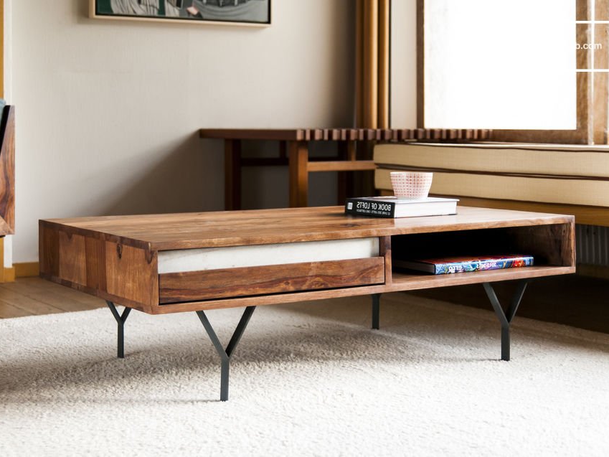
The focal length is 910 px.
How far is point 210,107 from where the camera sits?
13.6 ft

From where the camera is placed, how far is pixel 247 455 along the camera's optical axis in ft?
5.31

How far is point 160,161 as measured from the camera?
13.3ft

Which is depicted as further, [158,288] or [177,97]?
[177,97]

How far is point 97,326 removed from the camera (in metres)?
2.78

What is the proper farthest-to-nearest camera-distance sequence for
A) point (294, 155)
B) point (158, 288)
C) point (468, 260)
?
1. point (294, 155)
2. point (468, 260)
3. point (158, 288)

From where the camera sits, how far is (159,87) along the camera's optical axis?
4.02 meters

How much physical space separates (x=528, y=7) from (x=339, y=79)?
97 centimetres

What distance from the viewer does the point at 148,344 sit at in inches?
99.5

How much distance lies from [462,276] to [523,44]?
2.14m

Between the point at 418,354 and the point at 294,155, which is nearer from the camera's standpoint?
the point at 418,354

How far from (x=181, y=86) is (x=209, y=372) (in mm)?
2138

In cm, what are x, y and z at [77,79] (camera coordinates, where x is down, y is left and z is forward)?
(-63, 96, 382)

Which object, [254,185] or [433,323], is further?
[254,185]

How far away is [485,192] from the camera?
3226 mm

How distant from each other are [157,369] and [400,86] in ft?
8.67

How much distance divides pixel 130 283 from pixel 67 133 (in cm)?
214

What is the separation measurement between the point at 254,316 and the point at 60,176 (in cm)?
132

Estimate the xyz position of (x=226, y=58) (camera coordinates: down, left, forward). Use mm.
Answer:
(-783, 360, 4168)

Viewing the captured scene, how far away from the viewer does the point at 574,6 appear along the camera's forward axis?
3.78m

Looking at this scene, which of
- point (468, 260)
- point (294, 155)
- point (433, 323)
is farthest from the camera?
point (294, 155)

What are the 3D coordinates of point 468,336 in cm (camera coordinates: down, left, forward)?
(32, -48, 266)

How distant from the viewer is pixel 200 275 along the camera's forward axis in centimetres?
184
